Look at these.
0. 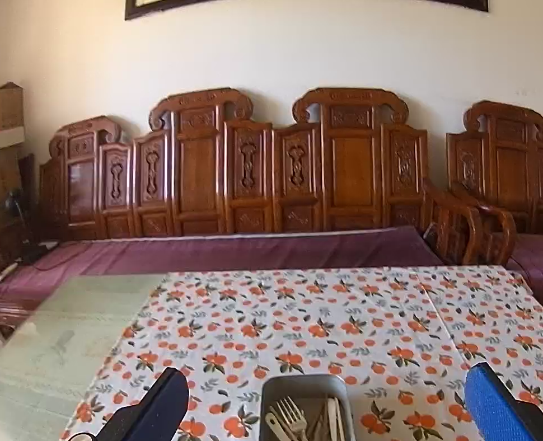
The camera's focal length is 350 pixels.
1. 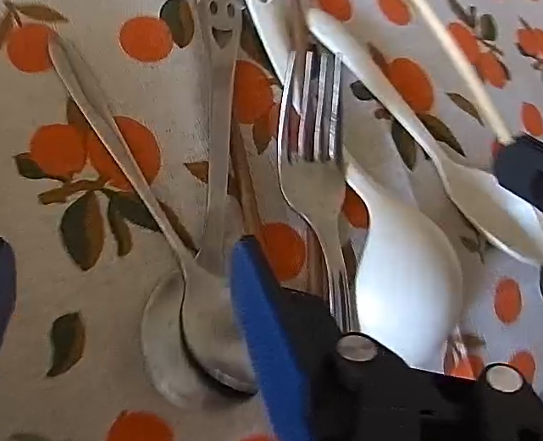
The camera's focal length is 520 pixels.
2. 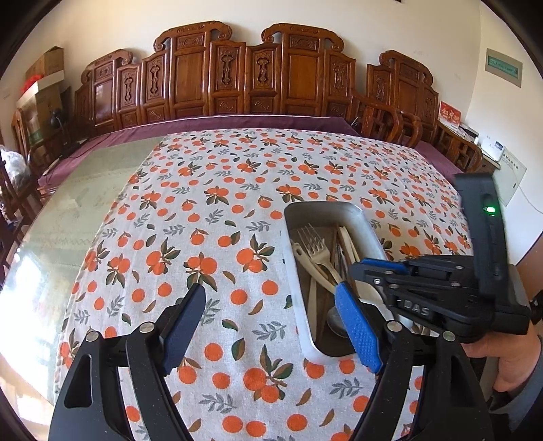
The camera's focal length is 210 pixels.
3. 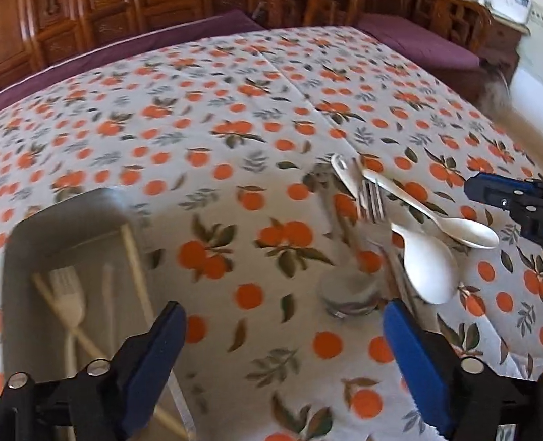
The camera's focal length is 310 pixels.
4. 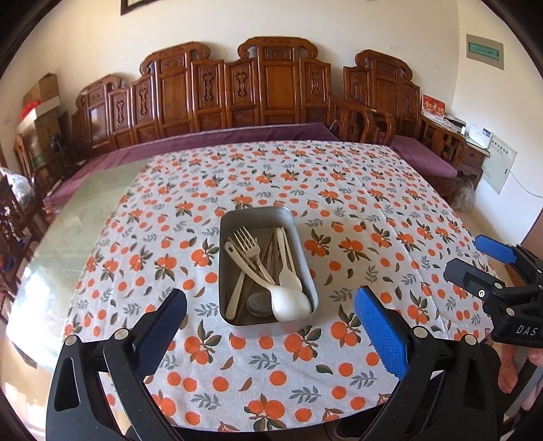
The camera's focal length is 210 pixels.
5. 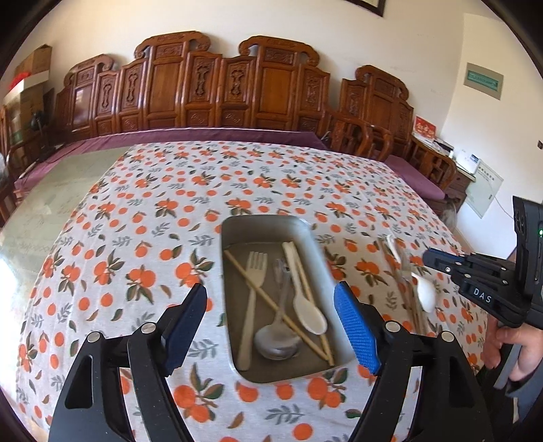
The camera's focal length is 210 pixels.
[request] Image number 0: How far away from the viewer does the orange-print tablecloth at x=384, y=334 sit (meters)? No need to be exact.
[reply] 0.6 meters.
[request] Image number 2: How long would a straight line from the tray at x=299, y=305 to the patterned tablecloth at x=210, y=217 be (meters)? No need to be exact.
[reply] 0.2 meters.
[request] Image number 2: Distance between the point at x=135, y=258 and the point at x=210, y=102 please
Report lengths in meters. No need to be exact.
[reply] 1.2 meters.
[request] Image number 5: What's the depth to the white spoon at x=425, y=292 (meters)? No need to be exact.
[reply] 0.3 meters.
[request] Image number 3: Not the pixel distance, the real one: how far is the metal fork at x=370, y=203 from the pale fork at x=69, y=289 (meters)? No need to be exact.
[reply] 0.3 meters.
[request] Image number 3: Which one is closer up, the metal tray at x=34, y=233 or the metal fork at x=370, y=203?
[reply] The metal tray.
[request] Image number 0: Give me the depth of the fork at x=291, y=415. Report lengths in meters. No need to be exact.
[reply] 0.4 meters.
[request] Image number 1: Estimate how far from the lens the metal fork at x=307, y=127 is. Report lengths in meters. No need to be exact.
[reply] 0.2 meters.
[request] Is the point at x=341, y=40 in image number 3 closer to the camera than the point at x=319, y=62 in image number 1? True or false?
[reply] False.
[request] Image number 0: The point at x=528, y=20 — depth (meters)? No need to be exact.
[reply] 1.2 meters.
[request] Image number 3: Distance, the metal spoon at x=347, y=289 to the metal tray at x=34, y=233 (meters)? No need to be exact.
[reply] 0.3 meters.
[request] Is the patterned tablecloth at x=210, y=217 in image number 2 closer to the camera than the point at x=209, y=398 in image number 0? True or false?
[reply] True.
